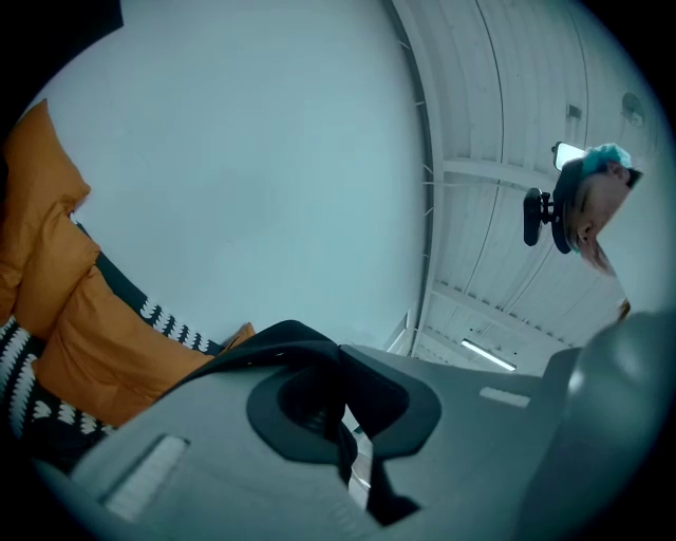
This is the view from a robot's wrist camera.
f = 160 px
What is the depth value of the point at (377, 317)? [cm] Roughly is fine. Roughly 184 centimetres from the viewpoint.
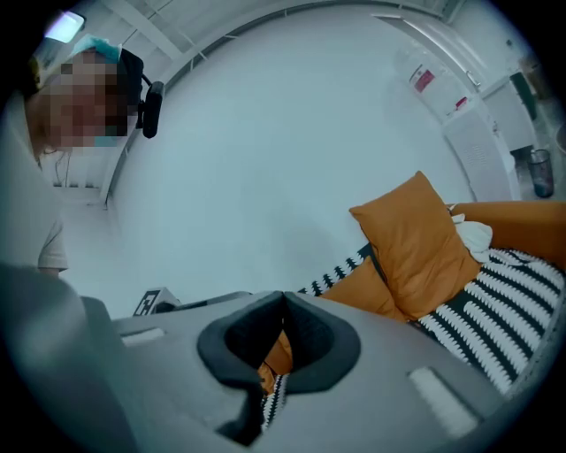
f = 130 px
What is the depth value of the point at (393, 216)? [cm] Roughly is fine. Roughly 45 centimetres from the viewpoint.
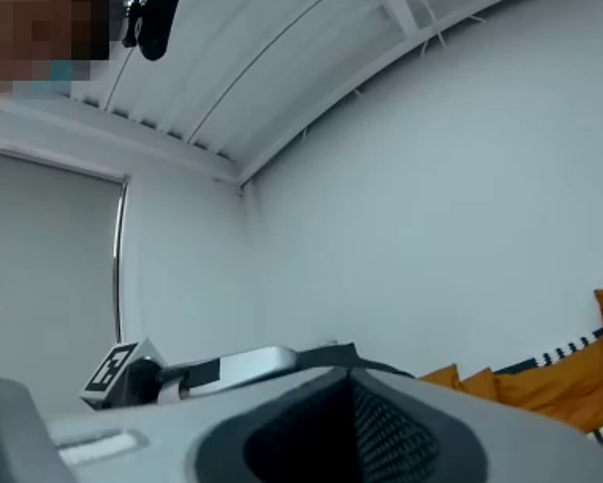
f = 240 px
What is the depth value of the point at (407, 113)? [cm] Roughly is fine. Roughly 151 centimetres from the viewpoint.
